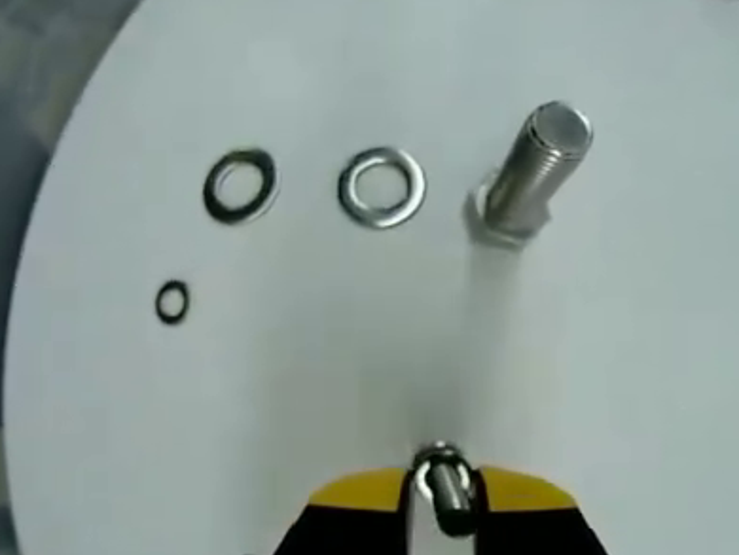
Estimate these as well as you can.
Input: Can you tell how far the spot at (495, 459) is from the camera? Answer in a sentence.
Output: From the viewpoint of this photo, the spot at (495, 459) is 13.3 centimeters away.
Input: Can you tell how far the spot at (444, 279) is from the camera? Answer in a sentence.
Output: From the viewpoint of this photo, the spot at (444, 279) is 14.9 centimeters away.
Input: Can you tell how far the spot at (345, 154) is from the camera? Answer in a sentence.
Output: From the viewpoint of this photo, the spot at (345, 154) is 16.4 centimeters away.
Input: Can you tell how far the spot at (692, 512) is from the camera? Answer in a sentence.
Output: From the viewpoint of this photo, the spot at (692, 512) is 11.6 centimeters away.
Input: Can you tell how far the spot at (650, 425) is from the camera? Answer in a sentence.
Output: From the viewpoint of this photo, the spot at (650, 425) is 12.9 centimeters away.
